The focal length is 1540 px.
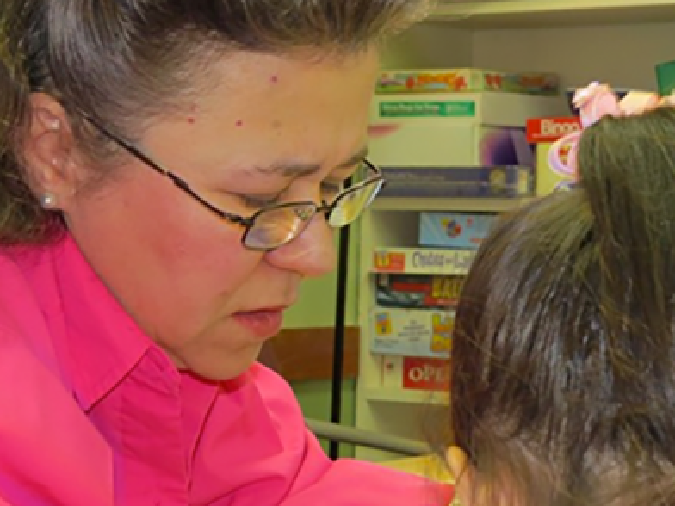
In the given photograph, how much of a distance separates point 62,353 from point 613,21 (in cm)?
188

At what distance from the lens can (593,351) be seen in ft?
2.61

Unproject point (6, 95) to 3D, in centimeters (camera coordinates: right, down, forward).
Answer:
(-24, -12, 113)

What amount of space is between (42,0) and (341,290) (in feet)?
5.50

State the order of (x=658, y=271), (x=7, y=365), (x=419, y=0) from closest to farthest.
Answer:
(x=658, y=271) < (x=7, y=365) < (x=419, y=0)

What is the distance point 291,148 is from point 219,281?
4.6 inches

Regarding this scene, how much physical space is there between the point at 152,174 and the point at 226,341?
147mm

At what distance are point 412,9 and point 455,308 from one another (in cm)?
39

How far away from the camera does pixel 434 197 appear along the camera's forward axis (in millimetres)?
2715

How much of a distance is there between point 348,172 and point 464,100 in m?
1.51

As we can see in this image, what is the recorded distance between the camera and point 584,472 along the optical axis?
81cm

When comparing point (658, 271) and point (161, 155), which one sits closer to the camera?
point (658, 271)

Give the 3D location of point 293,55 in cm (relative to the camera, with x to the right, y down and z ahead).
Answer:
(-3, -14, 112)

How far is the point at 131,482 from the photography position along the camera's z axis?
1.18 m

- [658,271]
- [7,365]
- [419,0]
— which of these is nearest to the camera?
[658,271]

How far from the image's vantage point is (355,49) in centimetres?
116

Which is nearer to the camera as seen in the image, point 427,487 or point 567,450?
point 567,450

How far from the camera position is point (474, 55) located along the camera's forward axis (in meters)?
3.04

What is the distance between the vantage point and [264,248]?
1151 mm

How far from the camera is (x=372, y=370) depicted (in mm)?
2876

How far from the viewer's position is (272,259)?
1.17 metres

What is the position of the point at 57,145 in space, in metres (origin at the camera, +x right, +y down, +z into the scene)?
(-0.21, -0.08, 1.15)

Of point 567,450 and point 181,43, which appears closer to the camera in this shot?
point 567,450
